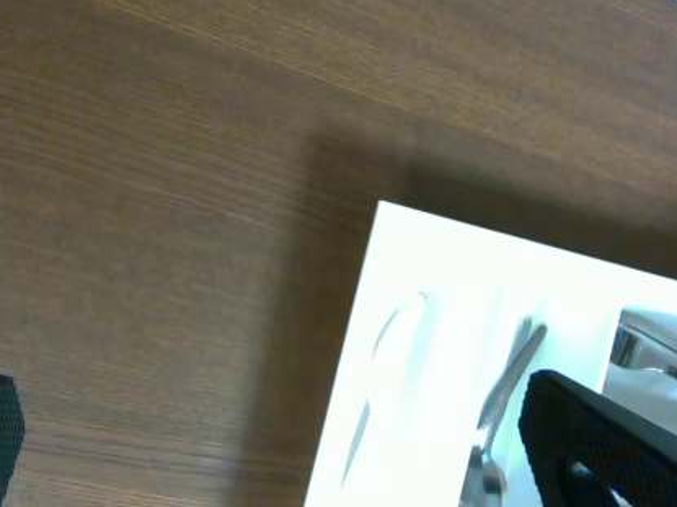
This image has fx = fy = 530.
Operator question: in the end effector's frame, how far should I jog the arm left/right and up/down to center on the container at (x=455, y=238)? Move 10.6 centimetres to the right and 7.8 centimetres down.
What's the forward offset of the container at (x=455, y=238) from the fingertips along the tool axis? About 20.4 centimetres along the axis.
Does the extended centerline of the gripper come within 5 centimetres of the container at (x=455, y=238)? no
